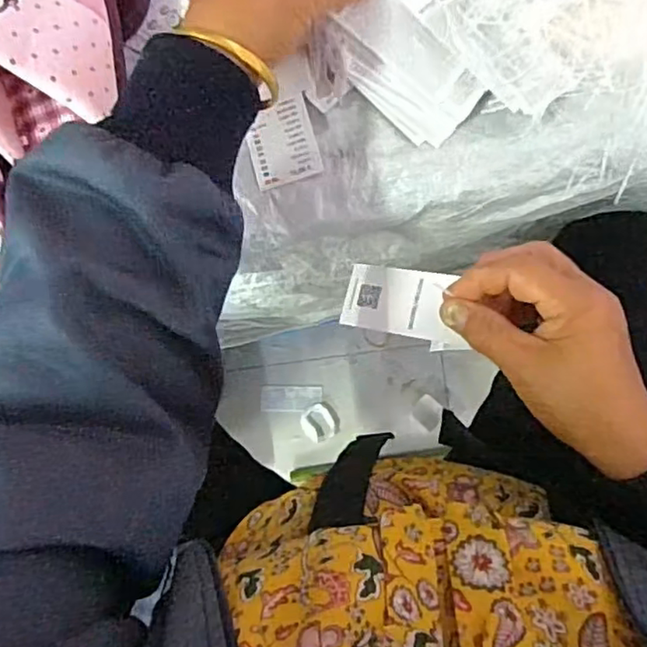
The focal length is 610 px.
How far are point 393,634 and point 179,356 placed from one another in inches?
5.94

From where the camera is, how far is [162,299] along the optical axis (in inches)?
11.17

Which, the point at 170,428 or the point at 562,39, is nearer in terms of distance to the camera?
the point at 170,428

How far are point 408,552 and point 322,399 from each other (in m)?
0.632

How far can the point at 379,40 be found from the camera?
37.4cm

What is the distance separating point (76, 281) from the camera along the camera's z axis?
0.262 meters

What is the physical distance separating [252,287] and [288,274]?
0.031m

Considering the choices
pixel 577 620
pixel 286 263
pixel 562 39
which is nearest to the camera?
pixel 577 620

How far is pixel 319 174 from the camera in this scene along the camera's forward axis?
394 millimetres

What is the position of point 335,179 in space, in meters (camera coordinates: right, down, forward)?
(0.008, -0.093, 0.392)

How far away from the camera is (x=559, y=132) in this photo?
371 mm

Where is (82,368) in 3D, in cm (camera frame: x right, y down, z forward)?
(-10.3, 1.9, 25.9)

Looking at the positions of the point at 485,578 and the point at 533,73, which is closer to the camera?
the point at 485,578

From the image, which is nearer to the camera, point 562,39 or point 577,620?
point 577,620

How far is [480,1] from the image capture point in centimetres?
36.2

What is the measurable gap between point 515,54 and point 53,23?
0.273 meters

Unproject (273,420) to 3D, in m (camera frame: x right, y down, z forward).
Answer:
(-0.076, 0.146, 0.921)

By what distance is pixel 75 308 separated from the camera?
0.261 m

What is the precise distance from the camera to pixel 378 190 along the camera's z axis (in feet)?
1.281

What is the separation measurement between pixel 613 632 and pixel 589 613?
1.1cm

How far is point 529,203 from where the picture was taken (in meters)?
0.406

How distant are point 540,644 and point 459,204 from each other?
0.830ft

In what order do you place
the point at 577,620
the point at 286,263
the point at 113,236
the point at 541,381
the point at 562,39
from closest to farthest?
the point at 577,620
the point at 113,236
the point at 541,381
the point at 562,39
the point at 286,263
